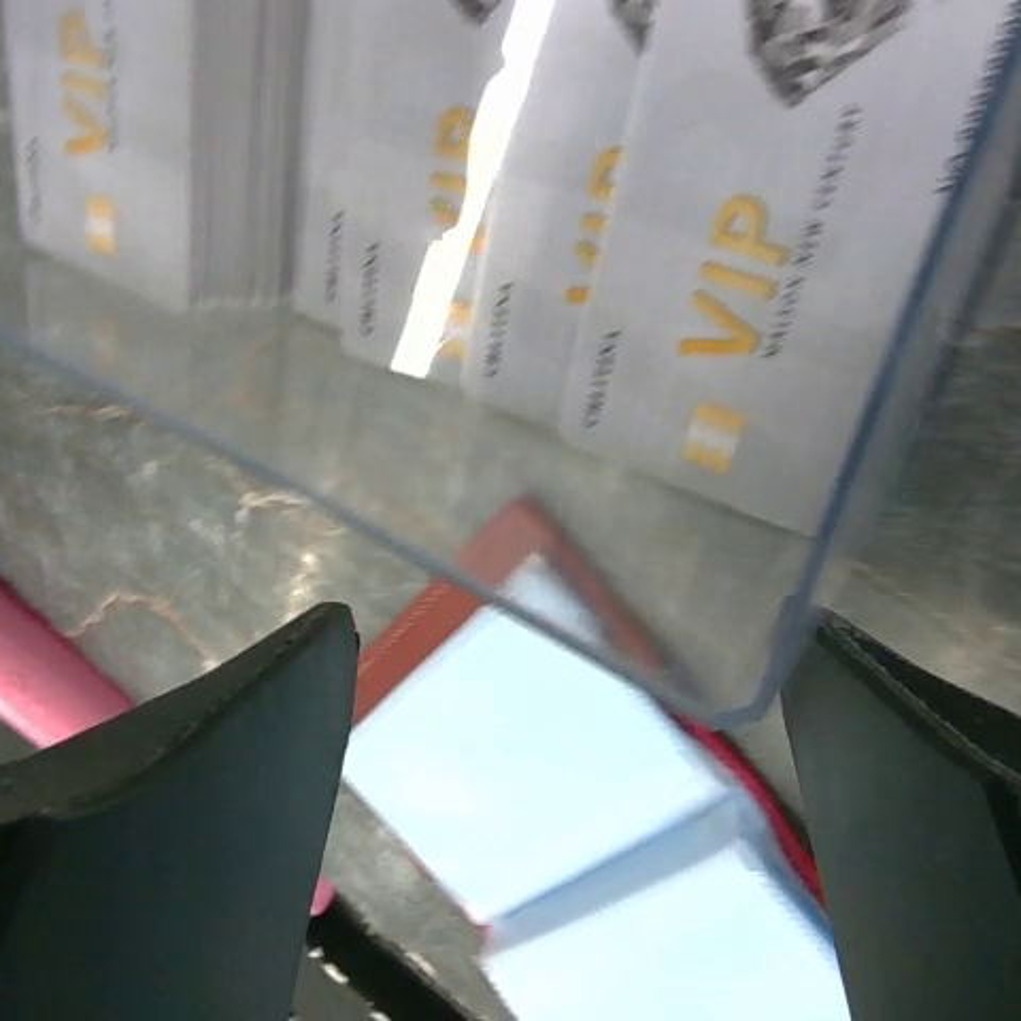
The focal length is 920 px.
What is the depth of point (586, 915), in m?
0.21
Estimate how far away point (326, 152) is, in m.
0.19
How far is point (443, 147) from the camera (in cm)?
17.4
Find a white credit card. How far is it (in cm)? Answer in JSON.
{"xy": [813, 101], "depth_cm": 13.7}
